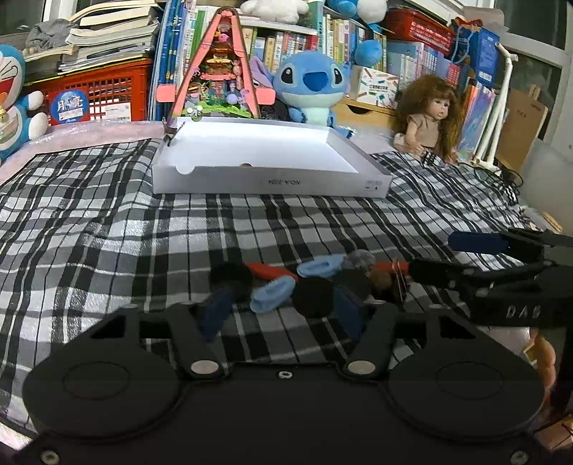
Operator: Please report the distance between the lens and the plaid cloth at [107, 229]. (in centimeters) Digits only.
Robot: 20.9
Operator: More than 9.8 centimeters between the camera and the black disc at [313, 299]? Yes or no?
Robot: Yes.
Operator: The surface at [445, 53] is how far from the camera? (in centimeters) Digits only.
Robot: 58.8
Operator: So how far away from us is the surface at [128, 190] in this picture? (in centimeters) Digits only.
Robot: 25.8
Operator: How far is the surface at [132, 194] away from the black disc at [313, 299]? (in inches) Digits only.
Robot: 8.4
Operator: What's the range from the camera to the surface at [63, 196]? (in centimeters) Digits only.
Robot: 23.2
